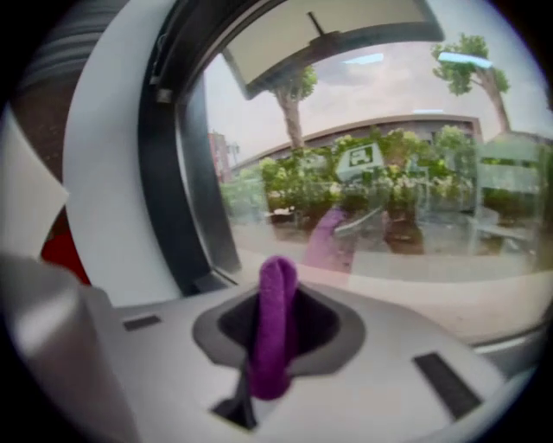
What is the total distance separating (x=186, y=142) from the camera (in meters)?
0.315

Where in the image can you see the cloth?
(275, 319)

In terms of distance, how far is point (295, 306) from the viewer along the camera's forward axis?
88 mm

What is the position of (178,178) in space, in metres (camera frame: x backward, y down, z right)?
(-0.322, -0.119, -0.295)

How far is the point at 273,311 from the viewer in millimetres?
77

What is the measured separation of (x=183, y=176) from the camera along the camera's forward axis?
32.9 centimetres

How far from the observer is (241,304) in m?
0.070

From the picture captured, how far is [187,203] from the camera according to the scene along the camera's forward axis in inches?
13.63

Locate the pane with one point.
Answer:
(388, 190)

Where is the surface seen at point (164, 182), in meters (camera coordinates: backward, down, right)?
(-0.299, -0.104, -0.328)

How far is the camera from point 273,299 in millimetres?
80

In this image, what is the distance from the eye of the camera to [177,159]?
1.023 ft
